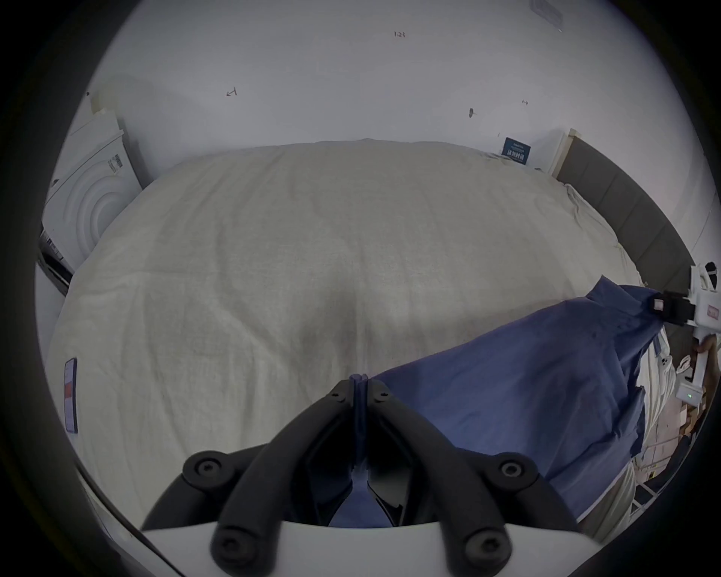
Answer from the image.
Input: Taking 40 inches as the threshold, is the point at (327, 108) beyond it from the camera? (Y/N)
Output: N.
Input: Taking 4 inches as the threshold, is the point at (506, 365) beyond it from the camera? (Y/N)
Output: Y.
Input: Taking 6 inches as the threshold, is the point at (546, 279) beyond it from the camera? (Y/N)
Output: Y.
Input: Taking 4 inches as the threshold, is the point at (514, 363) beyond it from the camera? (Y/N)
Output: Y.
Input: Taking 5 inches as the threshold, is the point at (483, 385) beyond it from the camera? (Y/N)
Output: Y.
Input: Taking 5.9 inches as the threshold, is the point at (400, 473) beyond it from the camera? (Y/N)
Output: N.
